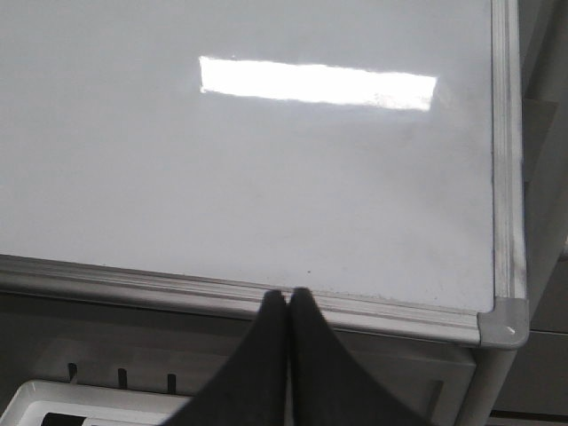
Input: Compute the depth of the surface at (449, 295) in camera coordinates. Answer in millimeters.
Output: The surface at (449, 295) sits about 269 millimeters away.
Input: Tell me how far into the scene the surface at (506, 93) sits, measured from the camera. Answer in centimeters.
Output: Its depth is about 31 centimeters.
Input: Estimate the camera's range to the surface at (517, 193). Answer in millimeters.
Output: The surface at (517, 193) sits about 287 millimeters away.
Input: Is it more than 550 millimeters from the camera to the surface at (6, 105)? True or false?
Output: False
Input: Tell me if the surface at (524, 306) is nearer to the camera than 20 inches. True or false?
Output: True
